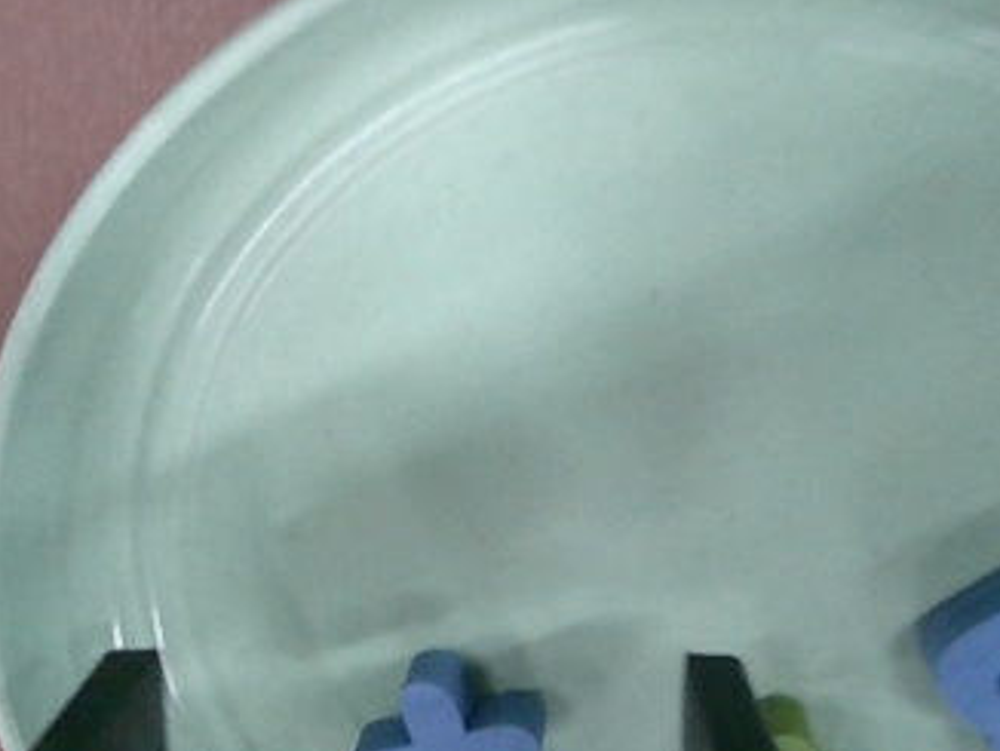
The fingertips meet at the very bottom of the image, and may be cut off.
[INFO] the pale green plate at column 707, row 249 L-R distance from jaws: 37 millimeters right
[INFO] the pale green plate at column 707, row 249 vert. offset from the gripper axis, wrist cam: 69 millimeters up
